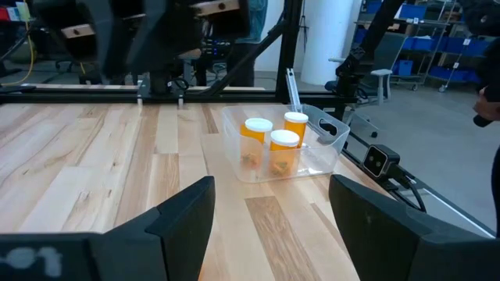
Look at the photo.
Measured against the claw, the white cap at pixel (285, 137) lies right.
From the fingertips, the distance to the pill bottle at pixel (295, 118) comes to 33.6 cm.
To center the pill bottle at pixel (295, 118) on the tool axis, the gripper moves 6.3 cm to the right and 5.2 cm down.
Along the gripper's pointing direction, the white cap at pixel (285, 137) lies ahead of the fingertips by 27.9 cm.
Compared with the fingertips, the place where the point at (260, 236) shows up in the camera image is lower.
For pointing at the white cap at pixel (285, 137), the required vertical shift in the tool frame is down.
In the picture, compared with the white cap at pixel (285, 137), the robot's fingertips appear lower.
